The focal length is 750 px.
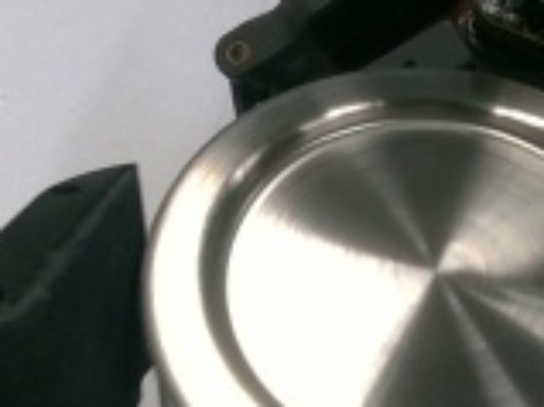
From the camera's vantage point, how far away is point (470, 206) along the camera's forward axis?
0.098m

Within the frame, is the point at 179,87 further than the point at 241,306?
Yes

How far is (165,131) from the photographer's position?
12.65 inches

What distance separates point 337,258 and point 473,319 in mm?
20

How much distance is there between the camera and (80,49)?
1.161 ft

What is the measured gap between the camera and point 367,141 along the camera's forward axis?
10.1 cm

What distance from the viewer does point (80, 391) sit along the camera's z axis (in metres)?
0.085

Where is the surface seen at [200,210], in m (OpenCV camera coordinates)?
(-0.008, 0.001, 0.094)

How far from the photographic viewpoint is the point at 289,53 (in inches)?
5.68

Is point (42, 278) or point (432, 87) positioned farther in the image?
point (432, 87)

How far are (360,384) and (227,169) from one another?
0.105 ft

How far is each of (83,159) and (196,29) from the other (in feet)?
0.295

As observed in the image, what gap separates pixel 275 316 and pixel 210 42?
0.279 metres

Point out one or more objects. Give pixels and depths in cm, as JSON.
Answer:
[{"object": "steel lid", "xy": [432, 312], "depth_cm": 9.1}]

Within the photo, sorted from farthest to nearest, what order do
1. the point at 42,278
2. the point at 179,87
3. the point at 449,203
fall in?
1. the point at 179,87
2. the point at 449,203
3. the point at 42,278

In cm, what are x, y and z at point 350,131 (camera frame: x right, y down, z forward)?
(1.1, -1.0, 10.1)

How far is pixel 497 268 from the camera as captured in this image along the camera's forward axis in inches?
3.57

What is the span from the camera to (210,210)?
9.4 cm
